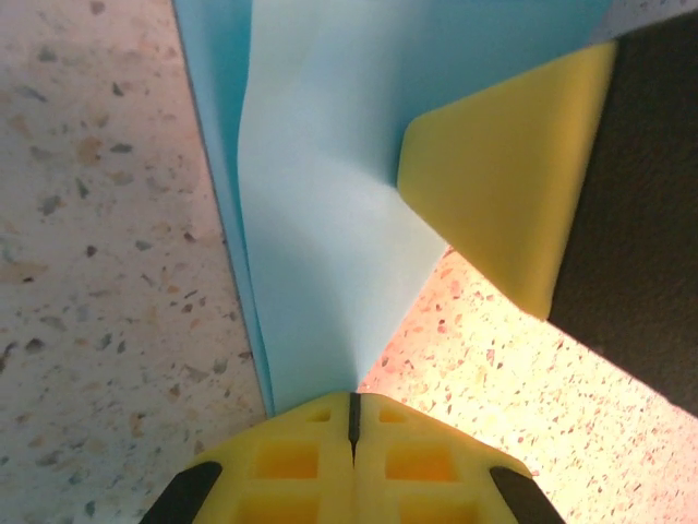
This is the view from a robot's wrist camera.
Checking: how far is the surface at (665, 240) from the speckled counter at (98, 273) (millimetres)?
76
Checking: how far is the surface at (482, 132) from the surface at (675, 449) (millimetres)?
218
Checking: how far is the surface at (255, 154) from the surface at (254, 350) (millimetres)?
36
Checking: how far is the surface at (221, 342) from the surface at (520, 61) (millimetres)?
87
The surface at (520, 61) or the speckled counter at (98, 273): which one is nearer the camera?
speckled counter at (98, 273)
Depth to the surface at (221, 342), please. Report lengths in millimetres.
76
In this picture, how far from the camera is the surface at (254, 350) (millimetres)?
80
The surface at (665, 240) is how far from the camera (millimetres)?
47
